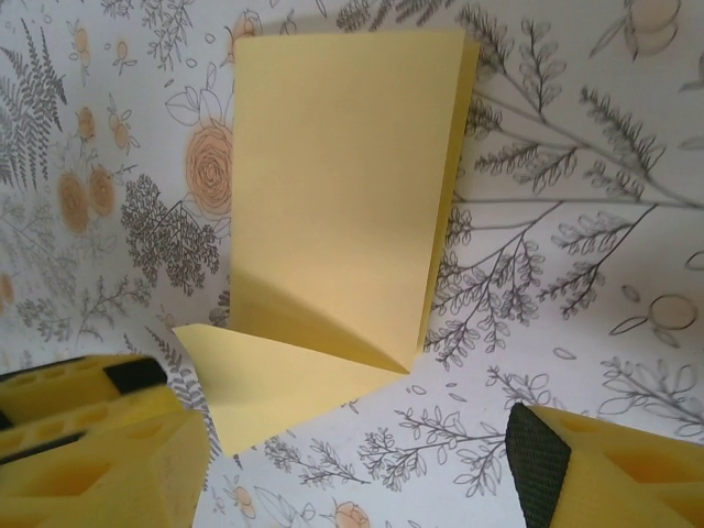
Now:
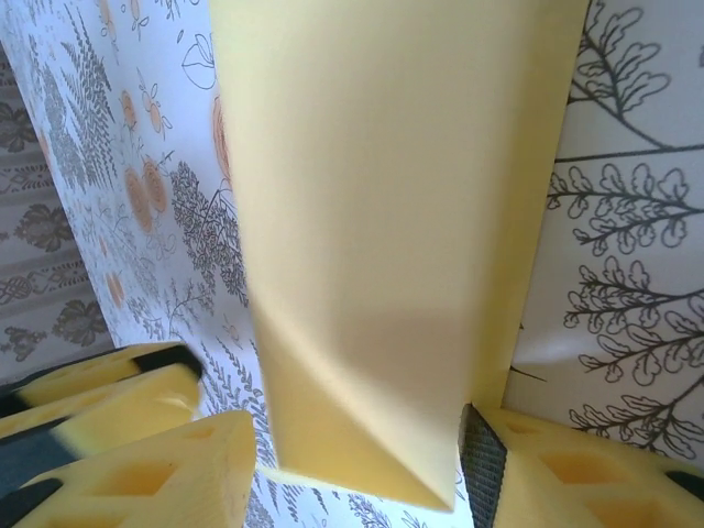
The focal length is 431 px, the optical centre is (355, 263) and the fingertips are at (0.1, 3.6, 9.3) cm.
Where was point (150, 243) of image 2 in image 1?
[78, 244]
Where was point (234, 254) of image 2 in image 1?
[187, 252]
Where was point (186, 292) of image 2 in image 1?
[117, 288]
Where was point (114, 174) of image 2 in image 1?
[44, 176]
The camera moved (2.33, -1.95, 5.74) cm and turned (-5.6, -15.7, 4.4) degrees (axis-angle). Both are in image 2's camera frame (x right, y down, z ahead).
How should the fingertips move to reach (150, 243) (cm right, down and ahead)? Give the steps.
Same point in image 1: (78, 244)
Lens distortion: small
With the camera's turn undone = (78, 244) rotated by (5.6, 15.7, -4.4) degrees = (220, 221)
Shift in x = 220 - 150 = 70 px
Pixels from centre = 220 - 355 = -135 px
Depth = (focal length * move right - pixels from centre * move ahead) / shift = (431 * 2.33 - (-135) * 5.74) / 70 = (1004.23 - (-774.9)) / 70 = 1779.13 / 70 = 25.4 cm
Right of the camera = (x - centre x) * depth / focal length = (150 - 355) * 25.4 / 431 = -12.1 cm
Down from the camera = (y - centre y) * depth / focal length = (243 - 263) * 25.4 / 431 = -1.2 cm
Offset = (right, down, depth) - fingertips = (-12.1, -1.2, 25.4) - (0.1, 3.6, 9.3) = (-12.2, -4.8, 16.1) cm
Between the fingers? no
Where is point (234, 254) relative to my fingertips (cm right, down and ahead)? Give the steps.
Same point in image 1: (187, 252)
Lens distortion: small
With the camera's turn undone = (187, 252) rotated by (5.6, 15.7, -4.4) degrees = (310, 219)
Shift in x = 310 - 234 = 76 px
Pixels from centre = 310 - 355 = -45 px
Depth = (focal length * move right - pixels from centre * move ahead) / shift = (431 * 2.33 - (-45) * 5.74) / 76 = (1004.23 - (-258.3)) / 76 = 1262.53 / 76 = 16.6 cm
Right of the camera = (x - centre x) * depth / focal length = (234 - 355) * 16.6 / 431 = -4.7 cm
Down from the camera = (y - centre y) * depth / focal length = (254 - 263) * 16.6 / 431 = -0.3 cm
Offset = (right, down, depth) - fingertips = (-4.7, -0.3, 16.6) - (0.1, 3.6, 9.3) = (-4.8, -3.9, 7.3) cm
Between the fingers? no
